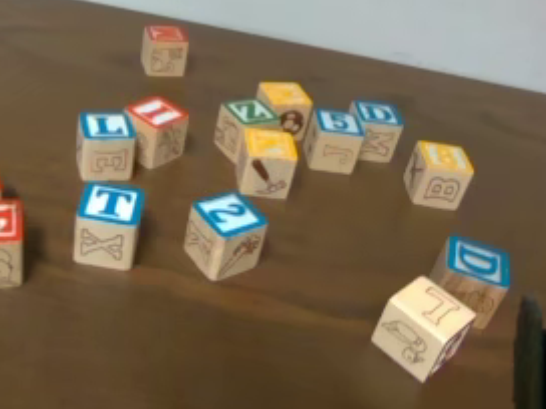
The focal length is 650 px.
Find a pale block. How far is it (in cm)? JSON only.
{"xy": [418, 335], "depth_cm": 29.4}
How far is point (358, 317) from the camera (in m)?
0.328
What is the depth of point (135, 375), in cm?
28.1
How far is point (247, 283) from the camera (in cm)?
33.7
